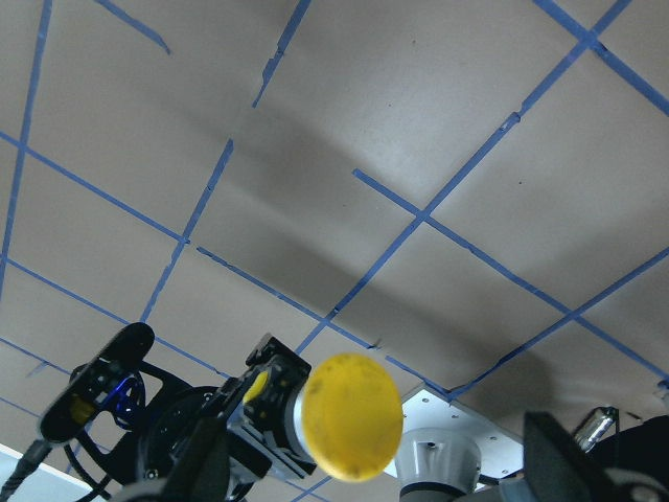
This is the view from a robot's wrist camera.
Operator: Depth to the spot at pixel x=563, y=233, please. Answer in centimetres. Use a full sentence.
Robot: The spot at pixel x=563, y=233 sits 57.6 centimetres from the camera.
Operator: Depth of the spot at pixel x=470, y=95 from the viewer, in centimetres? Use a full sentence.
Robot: Seen from the camera, the spot at pixel x=470, y=95 lies at a depth of 50.0 centimetres.
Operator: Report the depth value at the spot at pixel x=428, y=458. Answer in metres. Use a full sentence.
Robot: Seen from the camera, the spot at pixel x=428, y=458 lies at a depth of 0.795 metres.
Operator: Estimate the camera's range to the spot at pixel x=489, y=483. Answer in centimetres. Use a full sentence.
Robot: In camera coordinates, the spot at pixel x=489, y=483 has a depth of 90.3 centimetres.
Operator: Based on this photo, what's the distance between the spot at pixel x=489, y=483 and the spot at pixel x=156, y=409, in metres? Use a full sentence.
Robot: As the crow flies, the spot at pixel x=489, y=483 to the spot at pixel x=156, y=409 is 0.797 metres.
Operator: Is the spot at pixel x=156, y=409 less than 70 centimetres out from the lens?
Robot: Yes.
